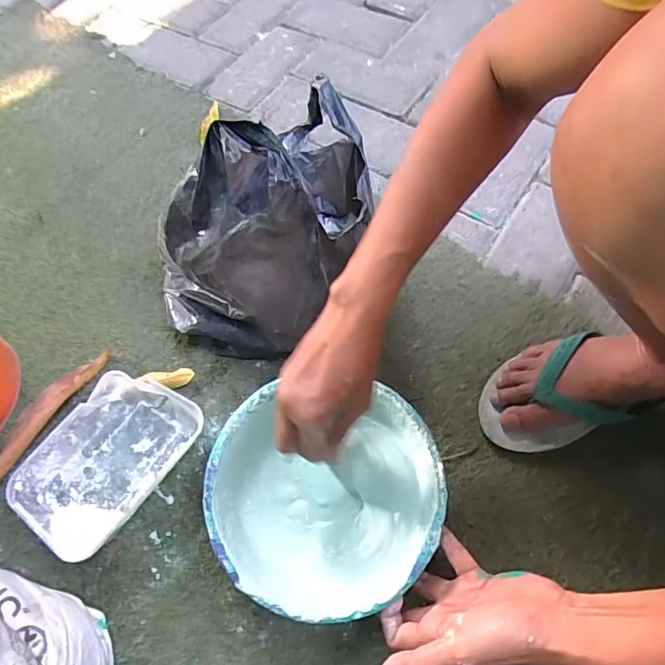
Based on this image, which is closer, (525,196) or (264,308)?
(264,308)

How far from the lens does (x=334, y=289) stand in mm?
371

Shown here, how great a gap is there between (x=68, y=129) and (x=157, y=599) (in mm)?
670

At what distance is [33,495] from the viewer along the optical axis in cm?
46.9

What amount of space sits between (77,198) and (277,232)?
1.327 ft

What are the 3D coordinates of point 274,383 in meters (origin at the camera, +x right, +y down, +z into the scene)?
(-0.055, 0.048, 0.457)

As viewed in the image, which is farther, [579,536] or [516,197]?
[516,197]

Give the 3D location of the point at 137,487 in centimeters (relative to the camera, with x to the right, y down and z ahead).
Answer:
(-19.1, 15.1, 47.8)

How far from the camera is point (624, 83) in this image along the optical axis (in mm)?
181

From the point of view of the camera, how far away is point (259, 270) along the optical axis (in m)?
0.456

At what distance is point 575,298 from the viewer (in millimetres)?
579

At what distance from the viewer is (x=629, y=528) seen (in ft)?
1.487

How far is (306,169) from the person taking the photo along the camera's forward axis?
522 mm

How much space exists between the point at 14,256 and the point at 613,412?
2.344ft

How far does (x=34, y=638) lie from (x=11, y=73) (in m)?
0.867

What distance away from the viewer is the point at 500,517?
462 millimetres

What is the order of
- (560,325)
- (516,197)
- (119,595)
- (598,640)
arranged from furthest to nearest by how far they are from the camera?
(516,197) > (560,325) > (119,595) > (598,640)

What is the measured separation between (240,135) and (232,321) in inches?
7.48

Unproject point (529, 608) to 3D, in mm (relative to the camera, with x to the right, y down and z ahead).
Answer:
(127, 178, 316)

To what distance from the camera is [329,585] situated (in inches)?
15.59

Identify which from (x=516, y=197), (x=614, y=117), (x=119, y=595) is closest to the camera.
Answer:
(x=614, y=117)

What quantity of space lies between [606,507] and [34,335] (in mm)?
636

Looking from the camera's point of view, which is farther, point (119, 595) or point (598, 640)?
point (119, 595)
